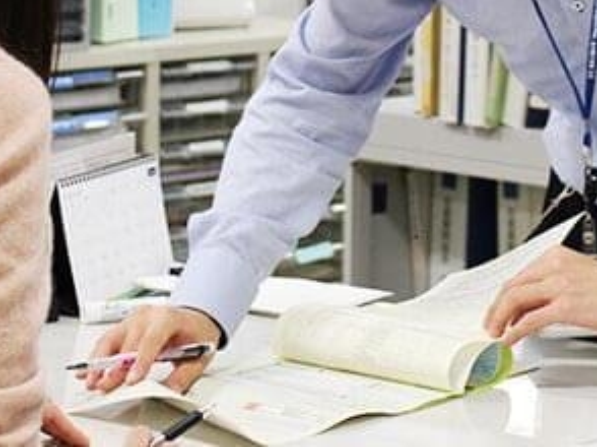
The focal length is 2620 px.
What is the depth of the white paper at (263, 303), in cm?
296.4
